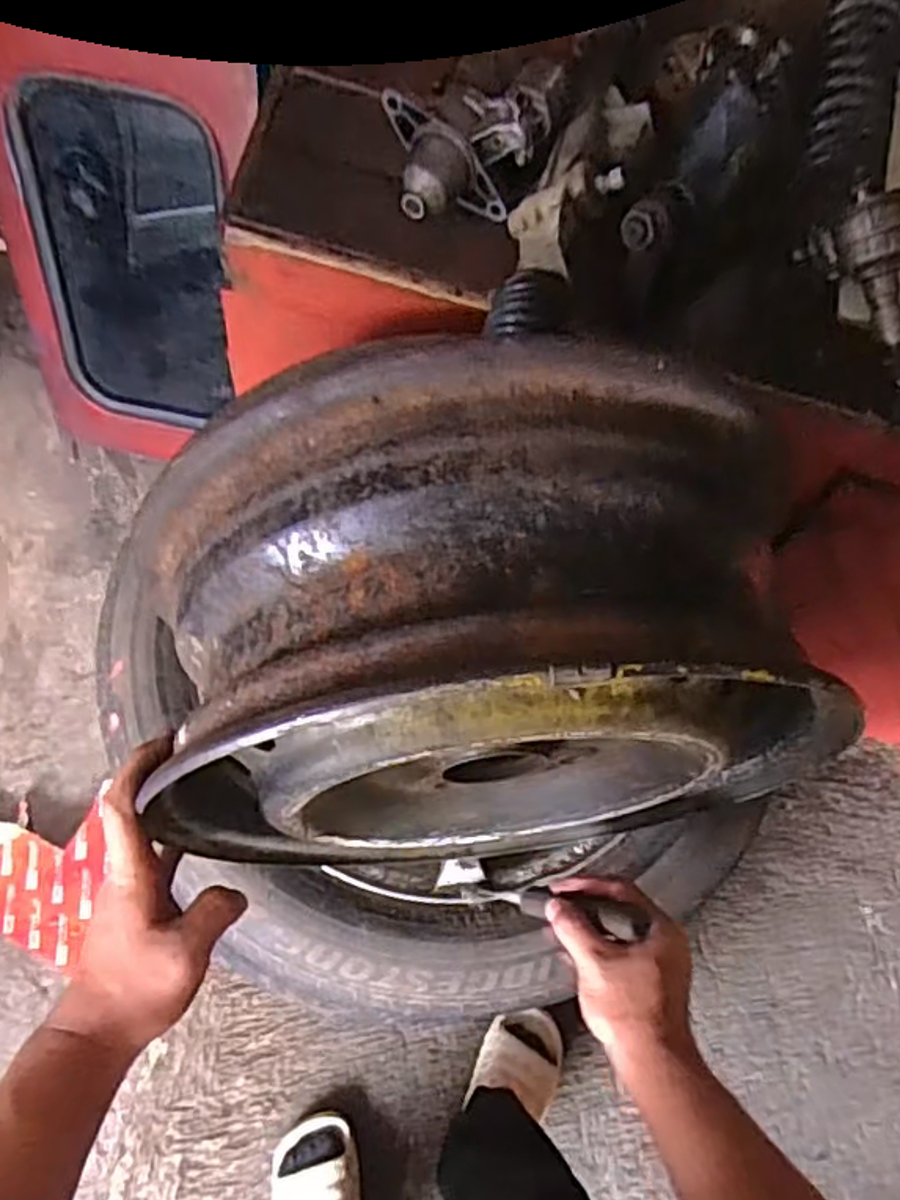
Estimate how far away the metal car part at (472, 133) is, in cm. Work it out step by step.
Endpoints: (379, 99), (559, 99)
Actual size ~ 16.2 cm
Apparent size = 559 - 379 = 180 px
Focal length ~ 870 px
Depth = focal length * actual size / apparent size = 870 * 16.2 / 180 = 78.3 cm
